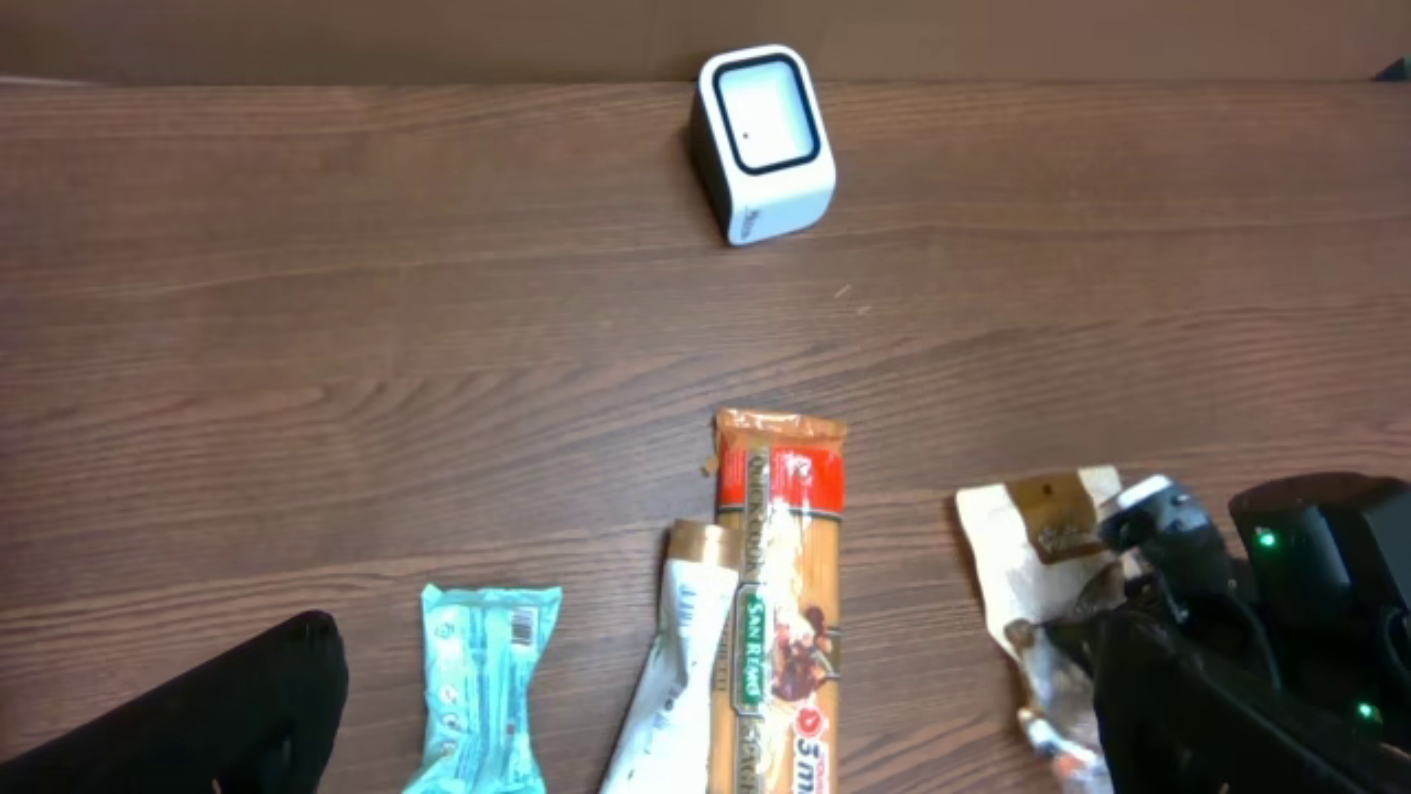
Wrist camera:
Would a ruler show the white cube-shaped scanner at pixel (761, 153) as wider than 75 millimetres?
(1) Yes
(2) No
Answer: (1)
In this picture, how far from the camera is the white cube-shaped scanner at pixel (761, 153)?
(1) 1025 millimetres
(2) 531 millimetres
Answer: (2)
Along the viewing direction, how far away is the package at pixel (777, 448)?
(1) 997 millimetres
(2) 358 millimetres
(3) 709 millimetres
(4) 504 millimetres
Answer: (4)
Can you measure the white cube-shaped scanner at pixel (761, 153) to the package at pixel (777, 448)?
(1) 460 millimetres
(2) 964 millimetres
(3) 105 millimetres
(4) 219 millimetres
Answer: (4)
